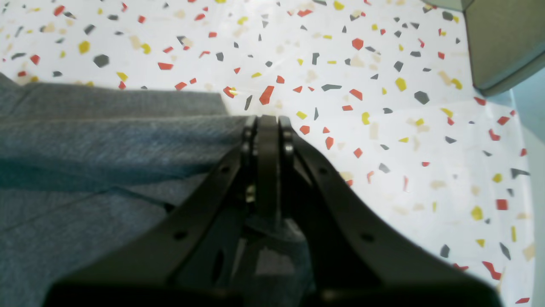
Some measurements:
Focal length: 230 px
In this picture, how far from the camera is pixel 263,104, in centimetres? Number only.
21.5

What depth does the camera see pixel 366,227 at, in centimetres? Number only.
6.2

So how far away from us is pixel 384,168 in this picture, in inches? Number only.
8.1

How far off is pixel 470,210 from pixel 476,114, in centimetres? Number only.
9.5

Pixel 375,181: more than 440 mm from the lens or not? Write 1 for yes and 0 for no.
0

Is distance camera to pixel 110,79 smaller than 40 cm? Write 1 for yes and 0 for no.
1

